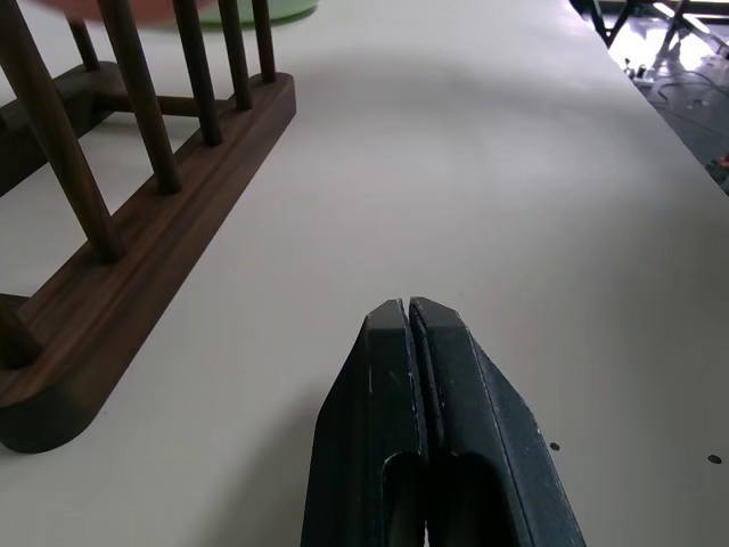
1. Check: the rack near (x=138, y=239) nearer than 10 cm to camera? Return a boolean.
false
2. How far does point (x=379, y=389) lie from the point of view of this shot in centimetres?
6.6 cm
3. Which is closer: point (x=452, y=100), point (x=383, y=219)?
point (x=383, y=219)
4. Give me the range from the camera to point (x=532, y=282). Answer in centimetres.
16.1 cm
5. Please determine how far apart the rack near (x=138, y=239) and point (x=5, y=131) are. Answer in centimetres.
11.0 cm
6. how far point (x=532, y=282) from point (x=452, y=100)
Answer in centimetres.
16.0 cm
